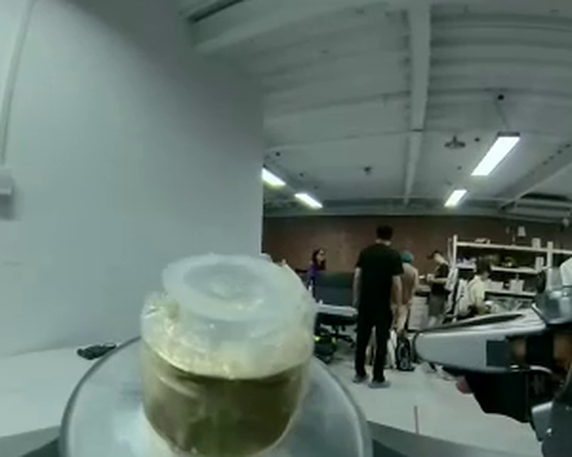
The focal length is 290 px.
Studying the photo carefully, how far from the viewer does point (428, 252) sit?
18.611 feet

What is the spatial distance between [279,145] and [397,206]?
2.98m

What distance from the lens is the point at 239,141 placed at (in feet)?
6.97

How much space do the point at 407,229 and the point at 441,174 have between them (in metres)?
1.38

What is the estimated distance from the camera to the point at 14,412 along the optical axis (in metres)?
0.35

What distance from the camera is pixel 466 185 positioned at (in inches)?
197.73

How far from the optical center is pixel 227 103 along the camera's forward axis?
6.555ft

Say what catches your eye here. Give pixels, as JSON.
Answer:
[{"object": "bottle", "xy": [220, 412]}]

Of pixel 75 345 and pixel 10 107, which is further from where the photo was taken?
pixel 75 345

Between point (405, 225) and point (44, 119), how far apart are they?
587.4 cm

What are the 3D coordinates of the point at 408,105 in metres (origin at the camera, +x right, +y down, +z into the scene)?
(1.186, -1.169, 2.747)

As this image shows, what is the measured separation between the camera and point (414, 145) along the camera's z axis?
3251mm

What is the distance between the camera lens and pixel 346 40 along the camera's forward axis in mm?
1983

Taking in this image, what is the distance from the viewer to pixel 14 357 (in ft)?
1.96

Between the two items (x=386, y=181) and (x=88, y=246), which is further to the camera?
(x=386, y=181)

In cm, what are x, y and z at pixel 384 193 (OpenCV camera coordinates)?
(180.5, -66.3, 548.3)

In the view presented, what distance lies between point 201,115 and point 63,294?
131.0 cm

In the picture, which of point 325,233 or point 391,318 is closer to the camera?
point 391,318
